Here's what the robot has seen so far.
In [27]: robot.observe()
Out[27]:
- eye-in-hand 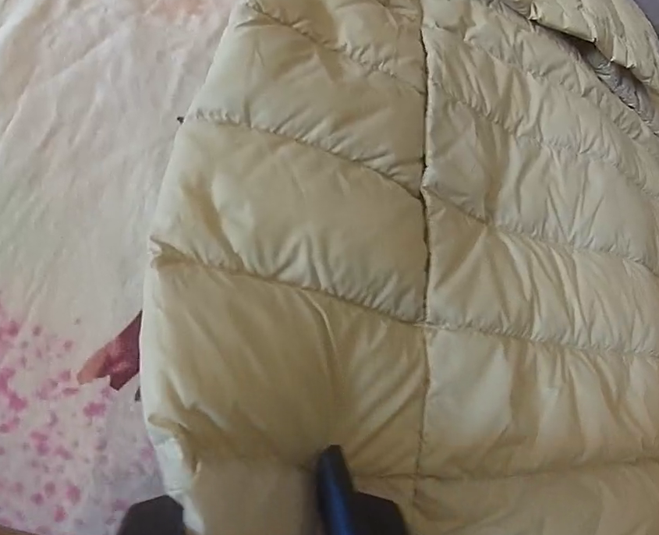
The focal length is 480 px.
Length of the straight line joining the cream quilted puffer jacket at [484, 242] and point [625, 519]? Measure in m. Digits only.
0.110
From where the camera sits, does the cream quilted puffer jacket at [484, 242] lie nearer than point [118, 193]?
no
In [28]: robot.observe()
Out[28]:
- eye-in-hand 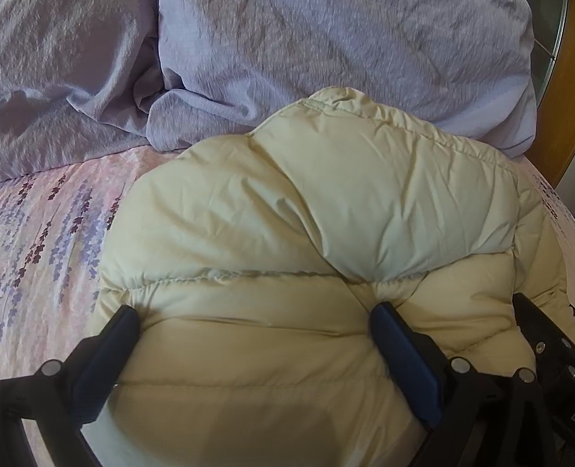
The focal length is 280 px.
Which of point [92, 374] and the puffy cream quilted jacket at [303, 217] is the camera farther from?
puffy cream quilted jacket at [303, 217]
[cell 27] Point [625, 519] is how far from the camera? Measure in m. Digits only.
0.128
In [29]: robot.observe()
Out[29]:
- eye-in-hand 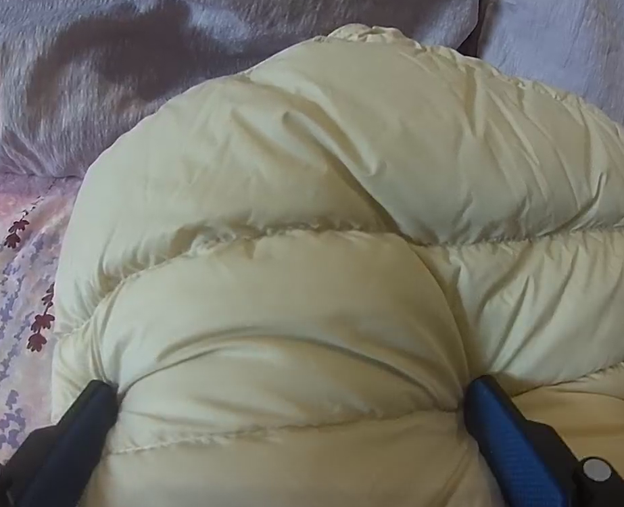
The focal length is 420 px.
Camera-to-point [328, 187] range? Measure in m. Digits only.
0.090
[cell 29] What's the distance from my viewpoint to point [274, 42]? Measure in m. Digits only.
0.182
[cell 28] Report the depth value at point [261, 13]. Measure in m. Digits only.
0.183
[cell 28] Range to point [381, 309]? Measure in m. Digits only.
0.105
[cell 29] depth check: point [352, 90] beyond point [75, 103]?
no
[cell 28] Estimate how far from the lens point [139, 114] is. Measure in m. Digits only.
0.247
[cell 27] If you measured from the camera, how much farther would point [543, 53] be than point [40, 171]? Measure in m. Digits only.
0.092
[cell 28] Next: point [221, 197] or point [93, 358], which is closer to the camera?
point [93, 358]
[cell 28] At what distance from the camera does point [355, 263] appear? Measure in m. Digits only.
0.106
